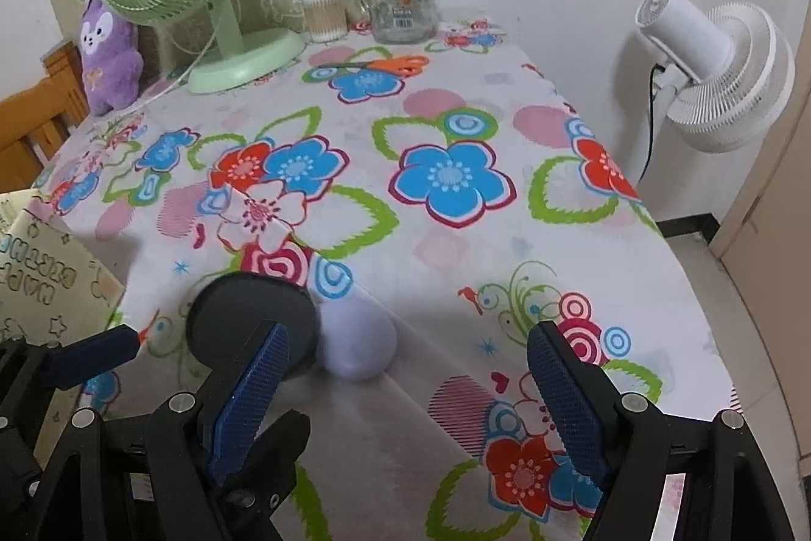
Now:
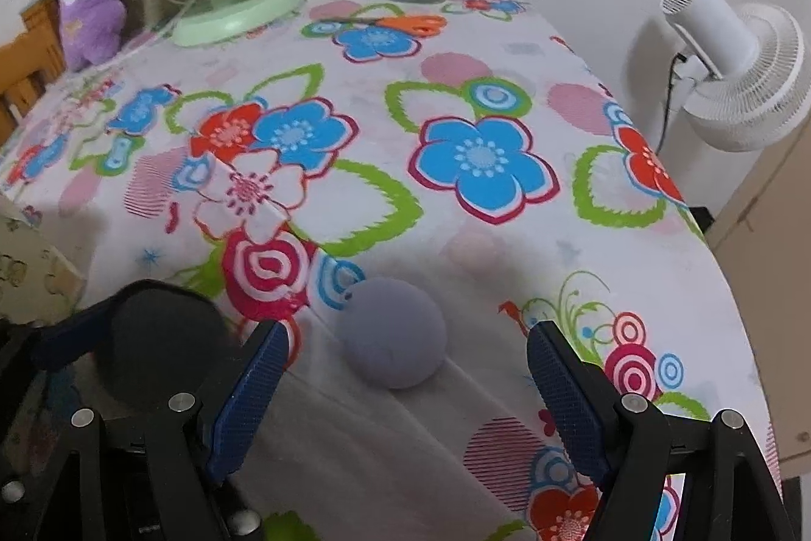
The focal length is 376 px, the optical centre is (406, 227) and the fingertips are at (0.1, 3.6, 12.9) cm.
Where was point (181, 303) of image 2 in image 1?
[207, 297]
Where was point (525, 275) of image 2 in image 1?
[482, 266]
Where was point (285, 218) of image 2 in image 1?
[289, 231]
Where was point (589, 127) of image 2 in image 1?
[549, 142]
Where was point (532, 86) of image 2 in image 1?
[501, 111]
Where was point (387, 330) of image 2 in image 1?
[368, 312]
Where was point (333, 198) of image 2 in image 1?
[328, 215]
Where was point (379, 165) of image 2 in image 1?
[365, 188]
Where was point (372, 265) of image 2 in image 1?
[357, 264]
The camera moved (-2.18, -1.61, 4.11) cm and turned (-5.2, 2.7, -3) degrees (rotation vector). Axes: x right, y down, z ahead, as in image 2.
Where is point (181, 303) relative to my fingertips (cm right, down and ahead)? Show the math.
In image 1: (207, 297)
Lens distortion: large, but it mostly cancels out here
Without the rotation = (207, 297) rotated by (5.2, -2.7, 3) degrees = (184, 253)
Parallax in y = 253 - 303 = -50 px
Pixels from centre = 253 - 227 = 26 px
Depth = (focal length * move down - pixels from centre * move ahead) / parallax = (376 * (-1.61) - 26 * 4.11) / (-50) = (-605.36 - 106.86) / (-50) = -712.22 / (-50) = 14.2 cm
Right of the camera ≈ -10.0 cm
Down from the camera ≈ 3.4 cm
Offset = (right, down, depth) - fingertips = (-10.0, 3.4, 14.2) - (0.1, 3.6, 12.9) = (-10.1, -0.2, 1.3) cm
Between the fingers? no
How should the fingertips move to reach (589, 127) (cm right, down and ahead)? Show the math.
In image 1: (549, 142)
Lens distortion: too large to triangulate
Depth ≈ 22.1 cm
Right of the camera ≈ 12.0 cm
Down from the camera ≈ -6.6 cm
Offset = (right, down, depth) - fingertips = (12.0, -6.6, 22.1) - (0.1, 3.6, 12.9) = (11.9, -10.2, 9.2) cm
Between the fingers? no
